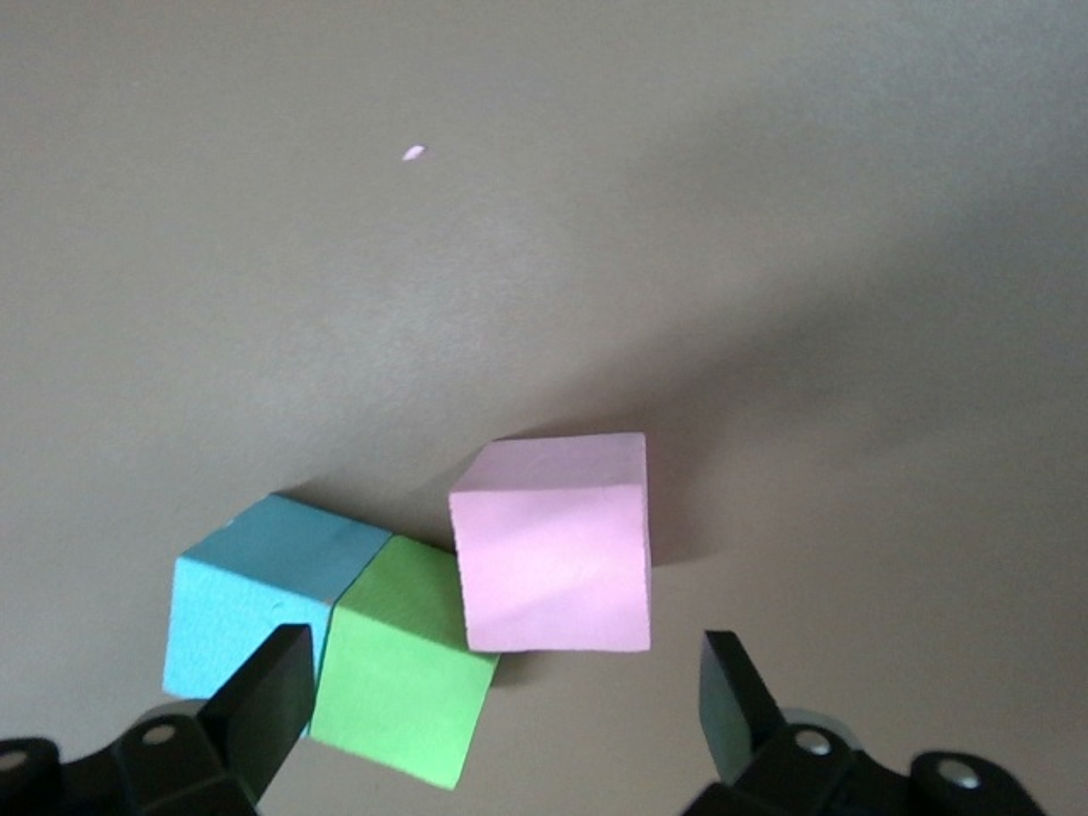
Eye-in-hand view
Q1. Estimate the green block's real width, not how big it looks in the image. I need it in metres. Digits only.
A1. 0.059

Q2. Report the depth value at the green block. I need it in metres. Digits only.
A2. 0.234

